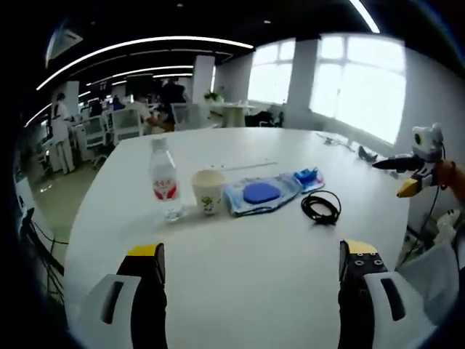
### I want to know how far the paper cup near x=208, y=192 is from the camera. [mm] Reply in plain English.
From the viewpoint of this photo, the paper cup near x=208, y=192 is 291mm away.

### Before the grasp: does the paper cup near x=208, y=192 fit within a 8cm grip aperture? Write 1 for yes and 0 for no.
1

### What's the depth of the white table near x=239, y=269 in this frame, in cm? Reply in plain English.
From the viewpoint of this photo, the white table near x=239, y=269 is 22.5cm away.

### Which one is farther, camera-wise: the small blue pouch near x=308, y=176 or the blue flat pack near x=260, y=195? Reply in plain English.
Of the small blue pouch near x=308, y=176 and the blue flat pack near x=260, y=195, the one farther from the camera is the small blue pouch.

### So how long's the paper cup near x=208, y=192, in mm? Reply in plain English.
The length of the paper cup near x=208, y=192 is about 99mm.

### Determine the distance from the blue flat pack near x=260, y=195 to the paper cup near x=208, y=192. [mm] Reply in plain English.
The segment joining the blue flat pack near x=260, y=195 and the paper cup near x=208, y=192 has a length of 149mm.

